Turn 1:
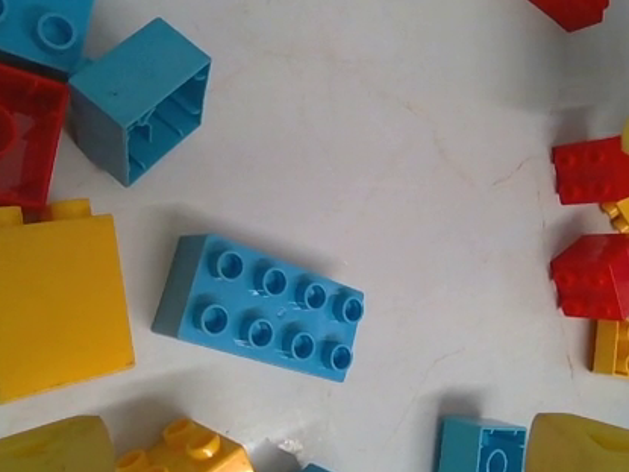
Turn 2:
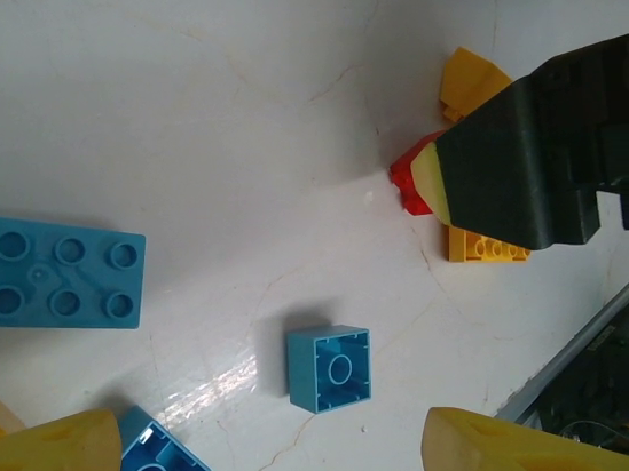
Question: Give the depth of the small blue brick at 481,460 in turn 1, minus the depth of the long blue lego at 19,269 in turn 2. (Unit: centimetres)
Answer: 10.9cm.

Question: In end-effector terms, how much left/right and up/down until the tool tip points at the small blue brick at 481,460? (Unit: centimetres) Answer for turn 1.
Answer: 6.7cm right and 11.7cm down.

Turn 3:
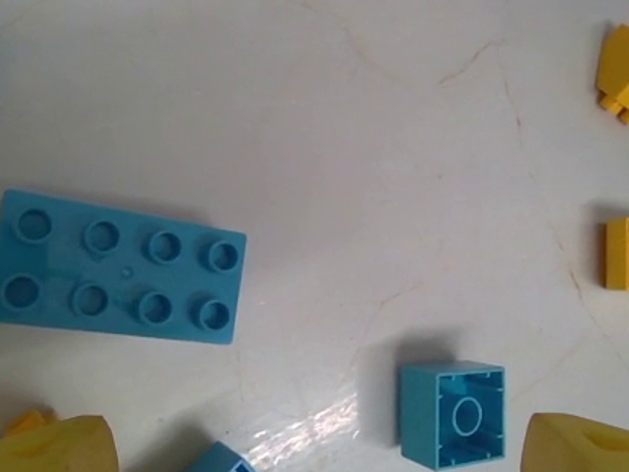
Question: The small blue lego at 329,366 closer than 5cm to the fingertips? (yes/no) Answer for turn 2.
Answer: No.

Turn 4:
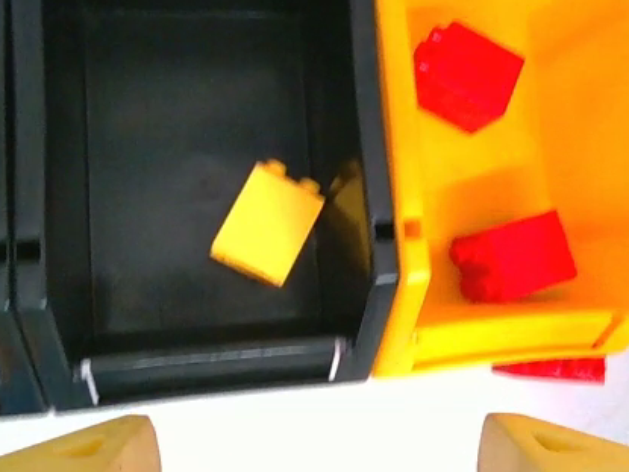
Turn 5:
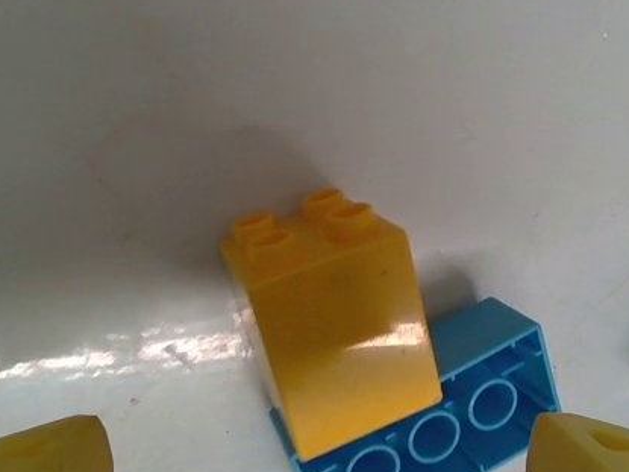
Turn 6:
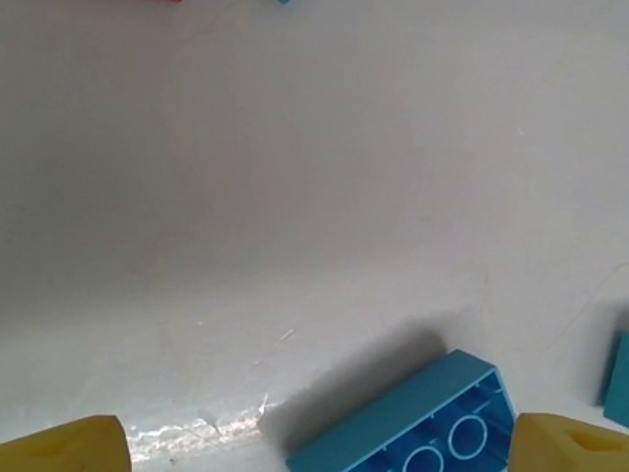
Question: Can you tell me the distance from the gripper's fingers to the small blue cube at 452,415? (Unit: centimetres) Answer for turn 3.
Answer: About 11.9cm.

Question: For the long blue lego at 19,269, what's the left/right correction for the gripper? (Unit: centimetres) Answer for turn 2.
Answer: 7.3cm left.

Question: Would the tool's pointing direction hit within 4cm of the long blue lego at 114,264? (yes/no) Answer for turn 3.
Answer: No.

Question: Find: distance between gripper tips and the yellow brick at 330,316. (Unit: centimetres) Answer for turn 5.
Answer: About 2.4cm.

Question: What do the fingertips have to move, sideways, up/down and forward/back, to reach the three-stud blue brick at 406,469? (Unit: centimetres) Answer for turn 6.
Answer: 2.6cm right, 6.2cm down and 5.1cm forward.

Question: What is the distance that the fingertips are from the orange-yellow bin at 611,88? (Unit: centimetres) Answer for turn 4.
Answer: About 22.5cm.

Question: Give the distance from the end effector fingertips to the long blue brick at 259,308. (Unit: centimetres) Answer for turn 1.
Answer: About 9.1cm.

